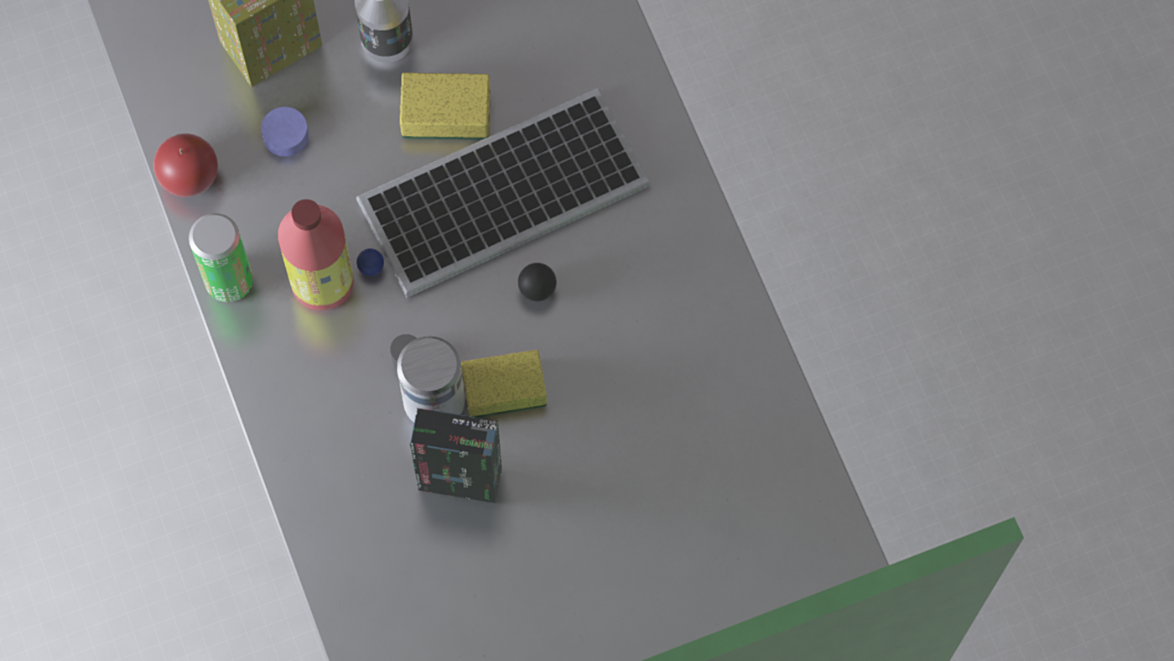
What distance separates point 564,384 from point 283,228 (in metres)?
0.35

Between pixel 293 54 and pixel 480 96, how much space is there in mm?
223

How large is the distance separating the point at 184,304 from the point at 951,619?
1586 mm

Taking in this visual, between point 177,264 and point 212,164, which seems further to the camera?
point 177,264

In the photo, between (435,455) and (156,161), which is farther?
(156,161)

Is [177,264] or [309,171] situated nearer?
[309,171]

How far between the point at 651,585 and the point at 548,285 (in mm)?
345

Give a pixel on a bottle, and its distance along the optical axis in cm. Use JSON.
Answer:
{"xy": [316, 255], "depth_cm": 273.7}

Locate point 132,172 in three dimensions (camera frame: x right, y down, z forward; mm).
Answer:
(-662, -230, 3814)

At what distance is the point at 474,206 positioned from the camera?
289.6 centimetres

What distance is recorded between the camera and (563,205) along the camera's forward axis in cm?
289.8

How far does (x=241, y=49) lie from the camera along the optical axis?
2.87m

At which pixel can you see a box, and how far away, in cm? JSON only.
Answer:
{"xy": [456, 455], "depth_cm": 265.5}

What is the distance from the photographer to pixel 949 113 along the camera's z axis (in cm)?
385.5

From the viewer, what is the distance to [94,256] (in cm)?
376.8

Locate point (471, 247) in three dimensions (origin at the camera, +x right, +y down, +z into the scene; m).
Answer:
(-0.127, -0.092, 2.880)

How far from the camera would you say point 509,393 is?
2804 millimetres

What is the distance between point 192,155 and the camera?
286.5cm

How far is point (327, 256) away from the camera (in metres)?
2.74
